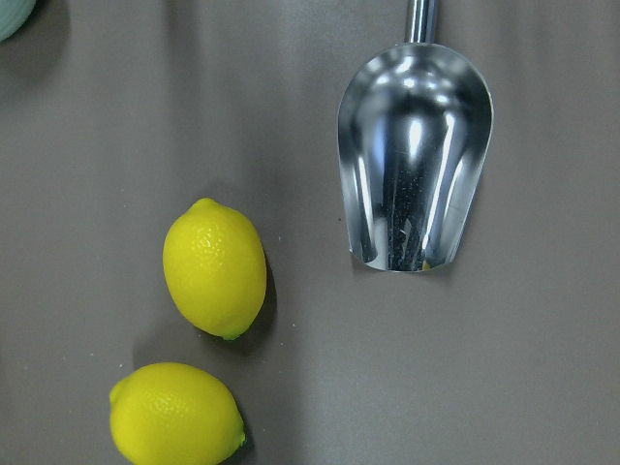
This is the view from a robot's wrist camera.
Prompt: What width must the gripper clear to close on the lemon at pixel (214, 256)?
A. 3.7 cm
B. 7.1 cm
Response: B

Prompt: What's the depth to the metal scoop?
A. 14.7 cm
B. 28.1 cm
C. 53.6 cm
D. 102.2 cm
Response: B

Prompt: How much distance separates the camera from the lemon at pixel (214, 256)?
A. 47.2 cm
B. 27.1 cm
C. 15.5 cm
Response: B

